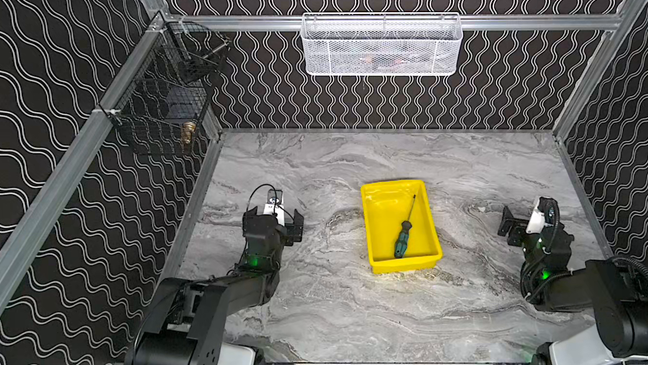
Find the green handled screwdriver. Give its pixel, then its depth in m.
(401, 246), 0.927 m
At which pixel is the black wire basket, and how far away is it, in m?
(166, 98), 0.930 m
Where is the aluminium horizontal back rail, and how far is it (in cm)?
(171, 23), 92.7 cm
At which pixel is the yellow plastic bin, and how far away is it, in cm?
(387, 206), 104.1 cm
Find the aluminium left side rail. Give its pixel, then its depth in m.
(78, 177), 0.638 m
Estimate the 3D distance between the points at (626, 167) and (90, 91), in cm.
124.9
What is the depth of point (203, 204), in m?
1.05
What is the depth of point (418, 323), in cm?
84.4
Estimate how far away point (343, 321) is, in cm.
84.6
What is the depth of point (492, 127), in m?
1.26
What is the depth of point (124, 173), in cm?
81.1
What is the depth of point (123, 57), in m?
0.82
